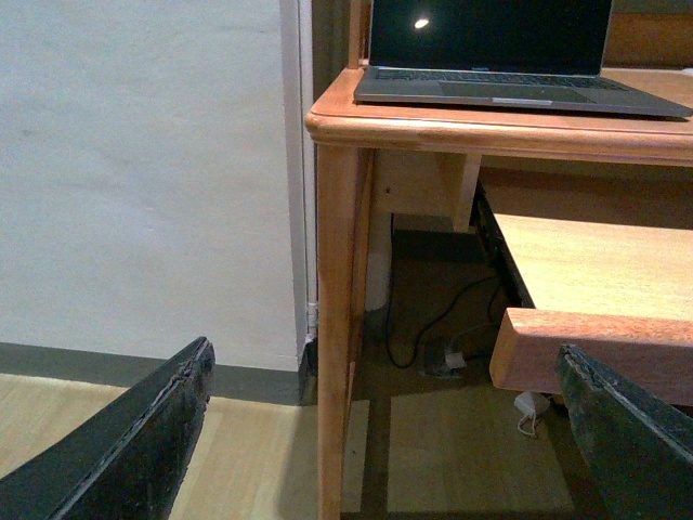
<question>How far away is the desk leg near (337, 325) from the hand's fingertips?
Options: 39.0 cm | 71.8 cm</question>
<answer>39.0 cm</answer>
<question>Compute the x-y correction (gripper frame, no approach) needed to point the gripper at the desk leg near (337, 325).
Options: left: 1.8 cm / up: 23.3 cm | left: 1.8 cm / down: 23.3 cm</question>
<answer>left: 1.8 cm / down: 23.3 cm</answer>
